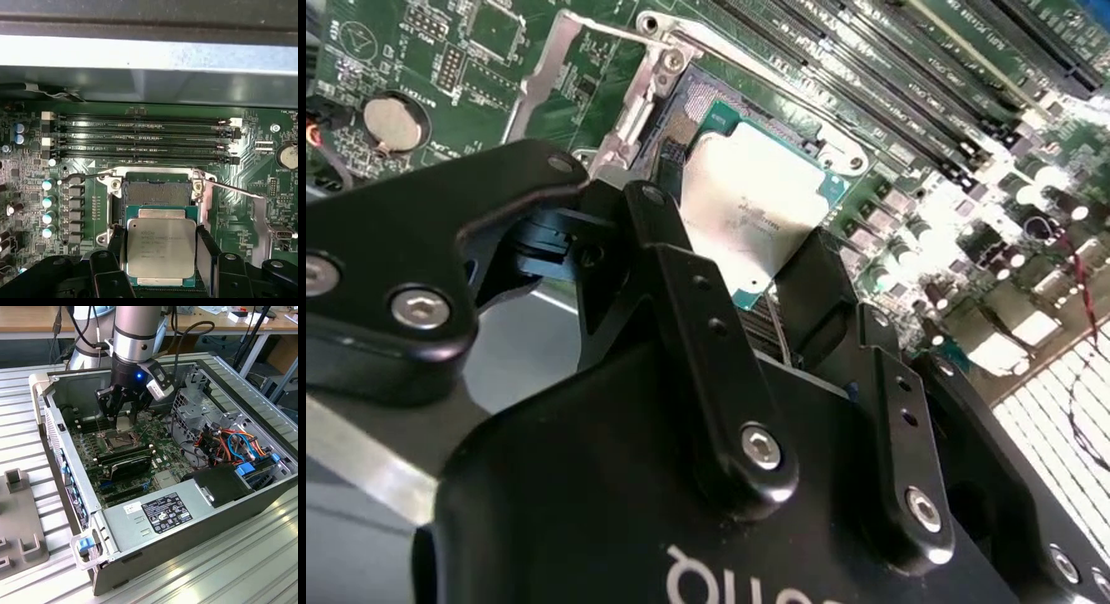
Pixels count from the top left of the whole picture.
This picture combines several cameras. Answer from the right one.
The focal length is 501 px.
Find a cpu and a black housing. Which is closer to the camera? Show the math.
Cpu: pixel (750, 208), depth ≈ 15.1 cm
Black housing: pixel (581, 528), depth ≈ 5.5 cm
Depths: 5.5 < 15.1
Closer to the camera: black housing
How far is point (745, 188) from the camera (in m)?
0.147
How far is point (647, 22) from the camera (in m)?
0.174
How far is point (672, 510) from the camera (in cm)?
6.3
